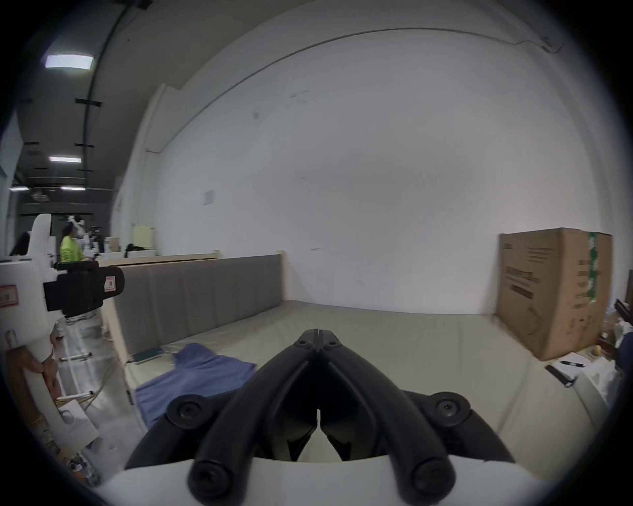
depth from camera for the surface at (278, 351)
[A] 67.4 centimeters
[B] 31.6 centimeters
[A] 67.4 centimeters

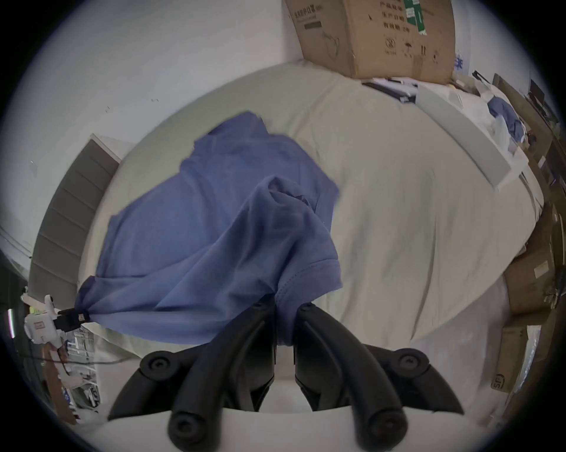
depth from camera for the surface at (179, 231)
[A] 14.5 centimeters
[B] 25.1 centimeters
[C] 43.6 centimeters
[B] 25.1 centimeters

